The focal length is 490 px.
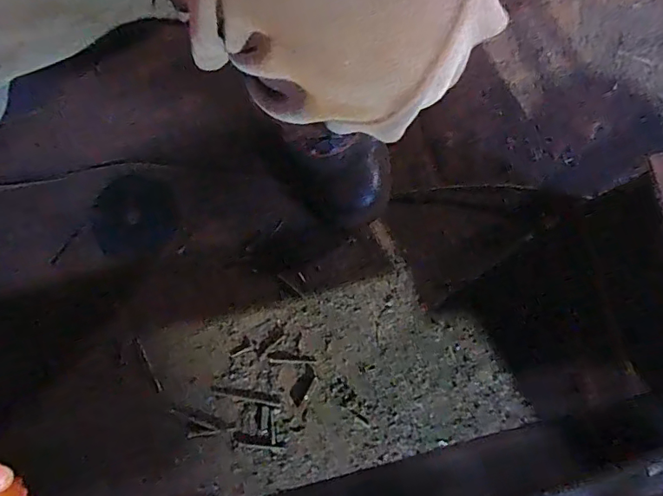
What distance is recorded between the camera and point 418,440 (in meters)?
0.545

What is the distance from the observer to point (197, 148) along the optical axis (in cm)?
60.2

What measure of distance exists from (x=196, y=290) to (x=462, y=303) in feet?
1.038

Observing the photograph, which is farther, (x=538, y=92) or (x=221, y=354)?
(x=538, y=92)

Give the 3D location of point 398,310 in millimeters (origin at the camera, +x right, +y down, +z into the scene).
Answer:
(79, 74, 571)

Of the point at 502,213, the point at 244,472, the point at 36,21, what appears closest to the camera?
the point at 36,21

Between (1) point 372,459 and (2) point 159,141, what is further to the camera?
(2) point 159,141

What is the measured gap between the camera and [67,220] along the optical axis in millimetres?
580

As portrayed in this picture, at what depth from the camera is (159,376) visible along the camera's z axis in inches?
21.43

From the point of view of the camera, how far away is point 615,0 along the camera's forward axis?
2.099 feet

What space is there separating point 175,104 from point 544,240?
18.83 inches

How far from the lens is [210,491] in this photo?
20.62 inches

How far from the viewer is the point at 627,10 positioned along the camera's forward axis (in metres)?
0.640

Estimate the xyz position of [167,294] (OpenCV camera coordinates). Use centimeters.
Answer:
(-19.1, 5.4, 56.8)

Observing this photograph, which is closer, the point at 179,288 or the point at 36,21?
the point at 36,21

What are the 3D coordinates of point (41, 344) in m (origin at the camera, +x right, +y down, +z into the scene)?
(-0.332, 0.111, 0.556)

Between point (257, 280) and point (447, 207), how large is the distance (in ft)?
0.818

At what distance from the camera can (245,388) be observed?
54.6 cm

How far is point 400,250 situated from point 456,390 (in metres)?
0.174

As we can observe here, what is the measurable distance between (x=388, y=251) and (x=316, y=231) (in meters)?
0.089

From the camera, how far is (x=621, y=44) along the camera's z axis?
63.2cm

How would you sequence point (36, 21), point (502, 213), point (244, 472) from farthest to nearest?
1. point (502, 213)
2. point (244, 472)
3. point (36, 21)

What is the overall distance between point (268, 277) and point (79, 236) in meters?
0.232
